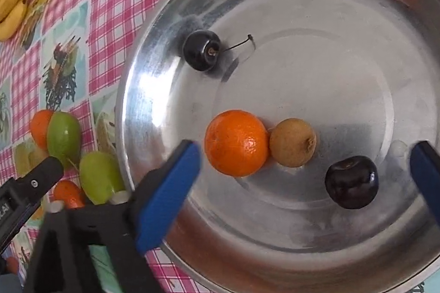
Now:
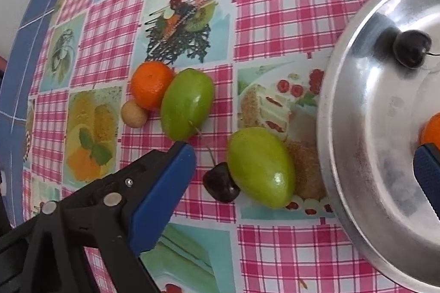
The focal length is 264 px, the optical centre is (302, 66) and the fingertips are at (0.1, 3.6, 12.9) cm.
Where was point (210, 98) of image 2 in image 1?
[77, 131]
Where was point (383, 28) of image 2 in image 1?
[173, 35]
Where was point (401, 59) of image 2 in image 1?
[191, 64]
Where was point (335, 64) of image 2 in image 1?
[122, 88]
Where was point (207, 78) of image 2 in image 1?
[68, 116]
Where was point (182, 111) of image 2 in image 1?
[58, 147]
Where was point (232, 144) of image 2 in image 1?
[82, 166]
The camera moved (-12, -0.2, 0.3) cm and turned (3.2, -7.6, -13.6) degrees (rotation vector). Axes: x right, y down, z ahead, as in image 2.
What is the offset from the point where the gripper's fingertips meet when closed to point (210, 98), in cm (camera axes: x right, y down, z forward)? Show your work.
Match in image 1: (77, 131)
Lens distortion: too large to triangulate
Depth ≈ 17.8 cm
Right of the camera ≈ -6.5 cm
Down from the camera ≈ 2.3 cm
Offset = (right, down, depth) − fingertips = (-6.5, 2.3, 17.8) − (0.1, 3.6, 12.9) = (-6.6, -1.3, 4.9) cm
Between the fingers? no
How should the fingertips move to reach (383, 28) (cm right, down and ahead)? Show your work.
Match in image 1: (173, 35)
Lens distortion: too large to triangulate
Depth ≈ 17.5 cm
Right of the camera ≈ 5.6 cm
Down from the camera ≈ -2.6 cm
Offset = (right, down, depth) − fingertips = (5.6, -2.6, 17.5) − (0.1, 3.6, 12.9) = (5.5, -6.2, 4.6) cm
Between the fingers? no
